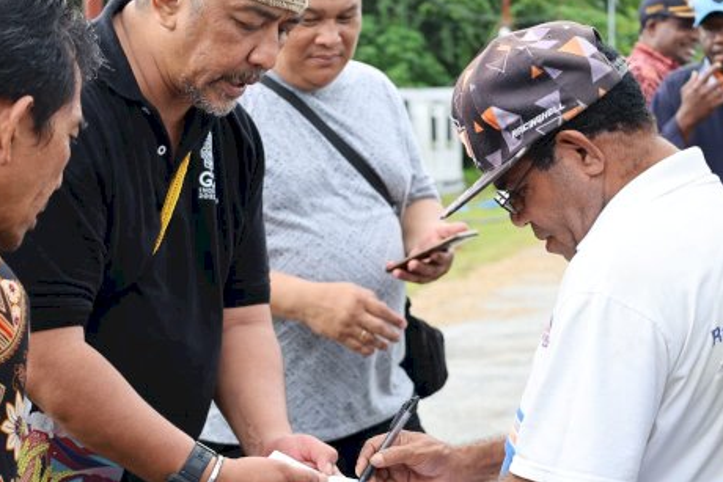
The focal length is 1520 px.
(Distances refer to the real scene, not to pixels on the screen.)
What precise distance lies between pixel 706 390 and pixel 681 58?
537 cm

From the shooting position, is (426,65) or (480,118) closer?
(480,118)

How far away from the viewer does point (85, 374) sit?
2.93 m

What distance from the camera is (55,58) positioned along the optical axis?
223 centimetres

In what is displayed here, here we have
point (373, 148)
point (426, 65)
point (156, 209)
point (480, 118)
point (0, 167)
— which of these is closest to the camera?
point (0, 167)

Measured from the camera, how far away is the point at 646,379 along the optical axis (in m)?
2.28

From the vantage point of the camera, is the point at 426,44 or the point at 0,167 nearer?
the point at 0,167

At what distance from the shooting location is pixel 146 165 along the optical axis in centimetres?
311

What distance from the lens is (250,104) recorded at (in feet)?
13.2

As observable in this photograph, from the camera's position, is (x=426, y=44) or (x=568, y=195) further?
(x=426, y=44)

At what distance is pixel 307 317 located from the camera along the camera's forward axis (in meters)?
3.85

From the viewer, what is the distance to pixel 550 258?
1633cm

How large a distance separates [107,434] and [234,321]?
0.68m

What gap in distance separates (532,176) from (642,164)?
7.2 inches

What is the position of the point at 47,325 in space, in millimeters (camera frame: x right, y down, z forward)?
(-596, 161, 2892)

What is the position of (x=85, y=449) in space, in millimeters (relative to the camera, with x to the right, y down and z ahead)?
(-573, 434, 3158)

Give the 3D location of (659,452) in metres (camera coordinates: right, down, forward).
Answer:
(0.47, 0.33, 2.37)

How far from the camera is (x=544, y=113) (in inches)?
97.7

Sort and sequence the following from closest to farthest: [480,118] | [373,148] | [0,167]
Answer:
1. [0,167]
2. [480,118]
3. [373,148]

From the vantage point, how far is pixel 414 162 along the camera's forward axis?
437 centimetres

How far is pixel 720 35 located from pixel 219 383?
3226 mm

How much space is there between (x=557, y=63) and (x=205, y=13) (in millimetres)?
874

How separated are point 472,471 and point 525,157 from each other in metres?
0.79
